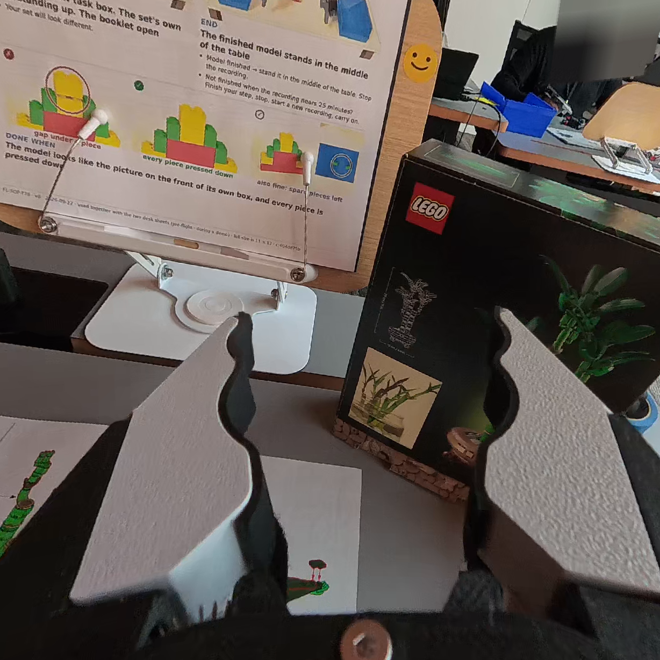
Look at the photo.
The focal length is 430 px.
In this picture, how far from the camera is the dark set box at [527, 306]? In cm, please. Approximately 26 cm
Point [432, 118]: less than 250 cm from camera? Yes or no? Yes
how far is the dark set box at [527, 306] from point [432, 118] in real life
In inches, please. Approximately 54 in
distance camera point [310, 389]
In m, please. Approximately 0.45 m
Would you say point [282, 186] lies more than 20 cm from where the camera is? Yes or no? Yes
